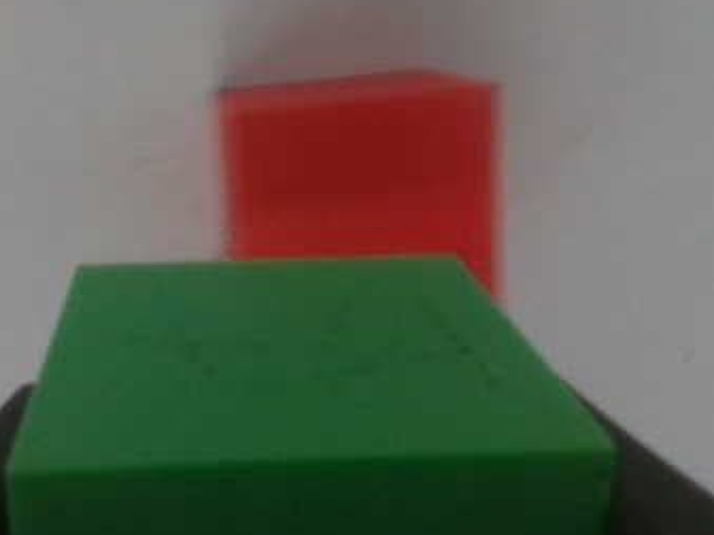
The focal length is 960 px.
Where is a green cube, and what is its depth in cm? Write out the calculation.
Pixel: (302, 423)
Edges: (24, 420), (591, 420)
Apparent size = 591 - 24 = 567 px
Actual size ≈ 5.6 cm
Depth = focal length · actual size / apparent size = 960 · 5.6 / 567 = 9.5 cm
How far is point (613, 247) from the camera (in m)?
0.232
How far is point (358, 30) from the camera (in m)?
0.216
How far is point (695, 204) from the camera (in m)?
0.231
